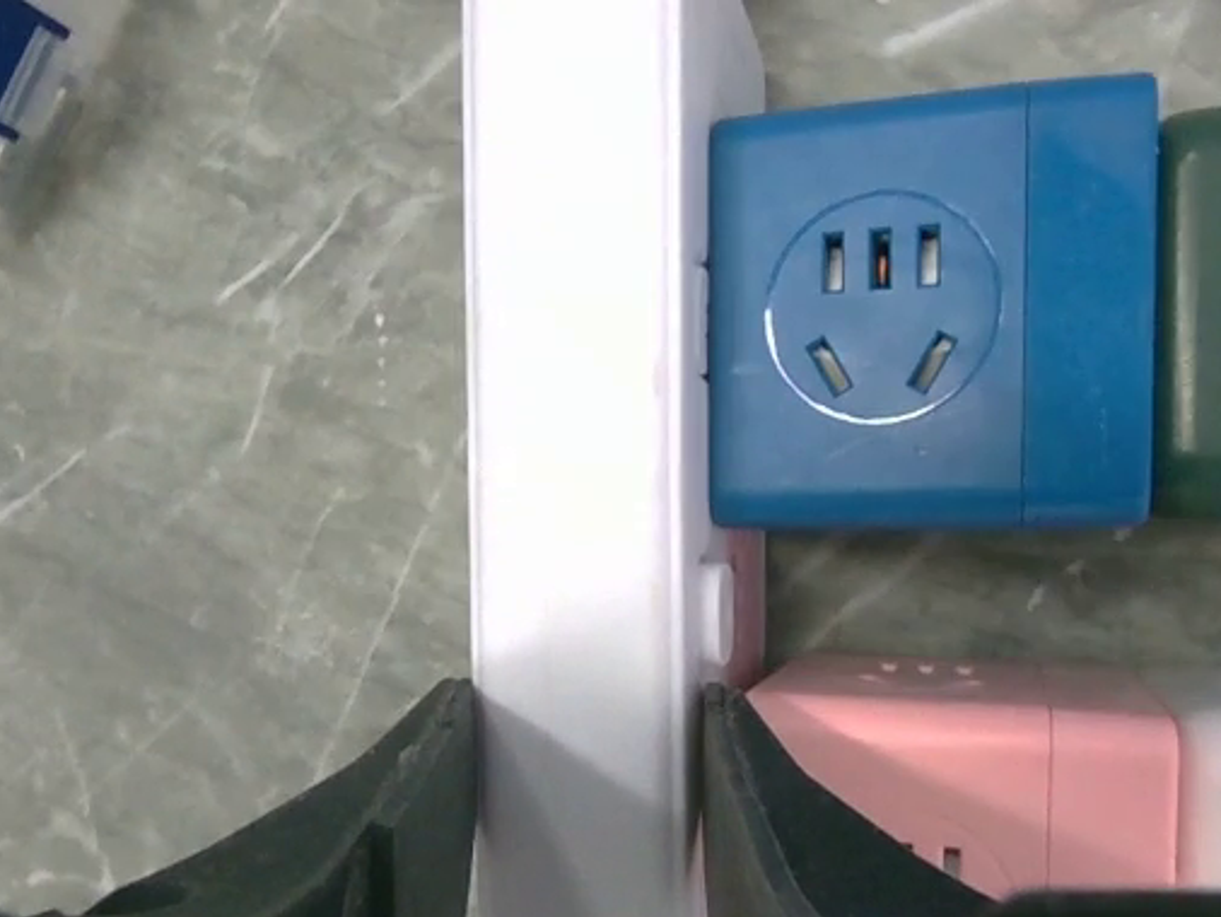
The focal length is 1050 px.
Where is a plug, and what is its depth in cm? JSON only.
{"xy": [930, 336], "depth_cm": 13.7}
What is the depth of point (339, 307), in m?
0.228
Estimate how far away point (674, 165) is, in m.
0.133
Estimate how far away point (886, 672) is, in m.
0.168
